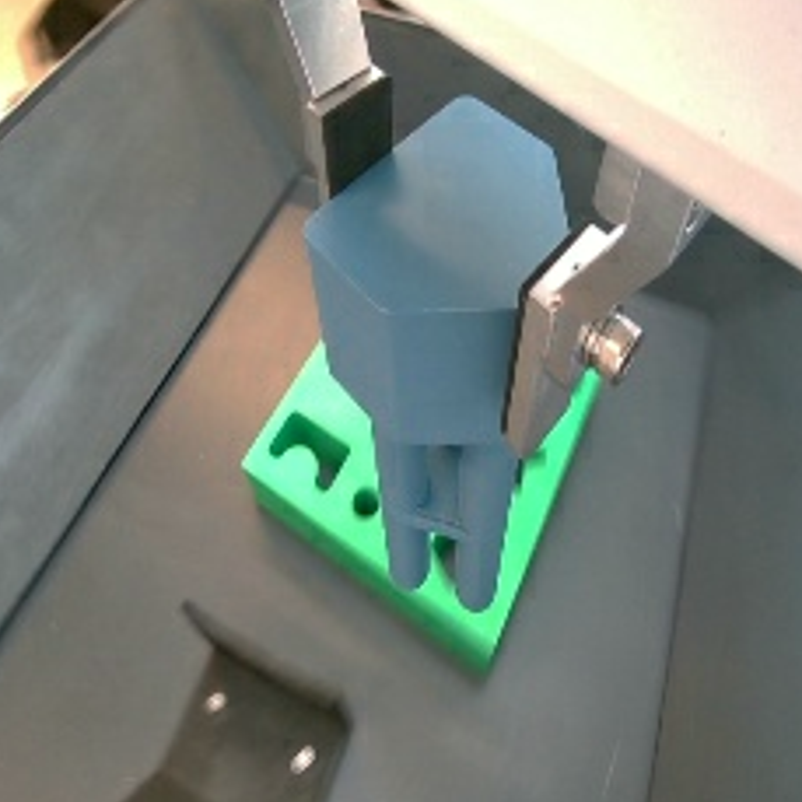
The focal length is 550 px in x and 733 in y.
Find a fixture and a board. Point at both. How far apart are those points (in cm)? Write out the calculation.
Fixture: pixel (229, 754), depth ≈ 39.5 cm
Board: pixel (327, 457), depth ≈ 48.5 cm
Offset across the image ≈ 16.9 cm
Depth offset = 48.5 − 39.5 = 9.0 cm
Total distance = √(offset across the image² + depth offset²) = √(16.9² + 9.0²) = 19.1 cm
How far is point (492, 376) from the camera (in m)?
0.139
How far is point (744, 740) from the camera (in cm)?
34.8
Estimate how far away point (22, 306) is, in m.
0.474
